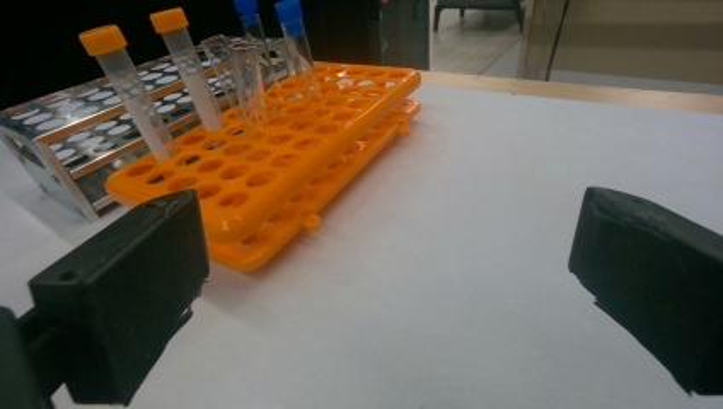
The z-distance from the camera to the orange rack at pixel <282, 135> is 10.4 in.
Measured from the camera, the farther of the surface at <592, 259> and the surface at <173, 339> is the surface at <173, 339>.
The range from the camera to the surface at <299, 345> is 7.1 in.
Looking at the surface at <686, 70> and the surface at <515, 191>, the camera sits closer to the surface at <515, 191>.
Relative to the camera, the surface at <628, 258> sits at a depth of 2.8 in.
